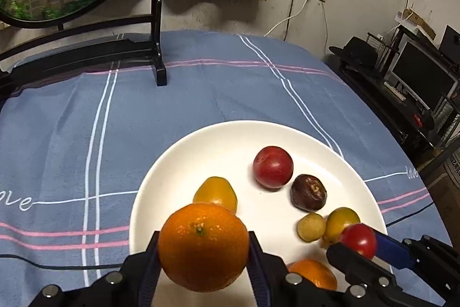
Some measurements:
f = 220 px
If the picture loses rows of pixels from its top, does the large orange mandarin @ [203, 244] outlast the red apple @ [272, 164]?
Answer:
yes
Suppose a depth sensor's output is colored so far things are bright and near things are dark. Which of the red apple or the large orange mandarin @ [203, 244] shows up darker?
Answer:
the large orange mandarin
